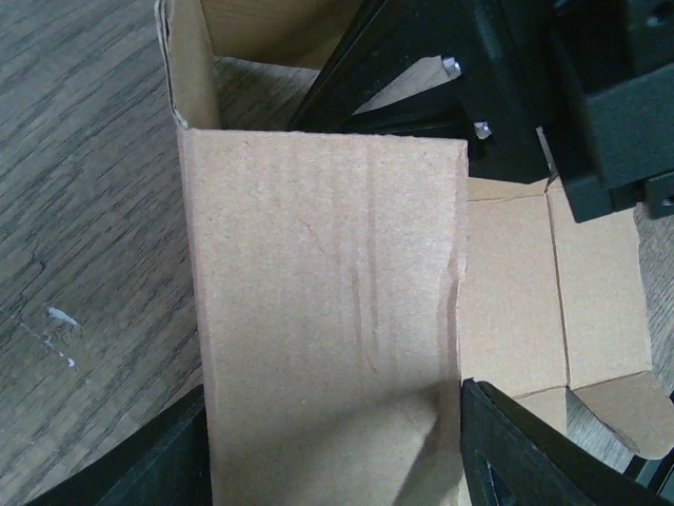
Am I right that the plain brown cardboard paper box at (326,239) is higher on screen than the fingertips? Yes.
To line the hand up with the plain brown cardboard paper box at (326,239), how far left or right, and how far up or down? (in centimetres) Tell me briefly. Just 0.3 cm left and 4.1 cm up.
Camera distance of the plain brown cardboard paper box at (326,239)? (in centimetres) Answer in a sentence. It's roughly 7.9 cm from the lens.
